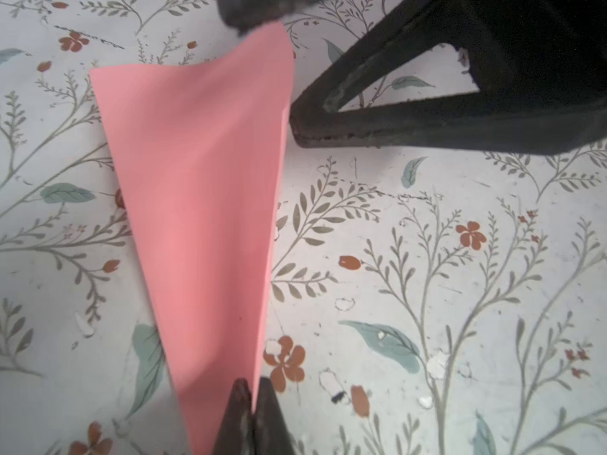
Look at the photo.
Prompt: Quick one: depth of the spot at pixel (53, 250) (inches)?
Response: About 4.0 in from the camera.

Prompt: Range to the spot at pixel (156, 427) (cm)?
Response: Looks like 8.8 cm.

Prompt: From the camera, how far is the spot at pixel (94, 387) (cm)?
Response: Somewhere near 8.7 cm.

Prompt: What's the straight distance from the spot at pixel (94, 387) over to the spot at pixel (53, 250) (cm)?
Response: It's about 5.4 cm.

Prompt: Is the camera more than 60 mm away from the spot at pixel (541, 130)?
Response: yes

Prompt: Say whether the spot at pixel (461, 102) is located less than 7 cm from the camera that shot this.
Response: no

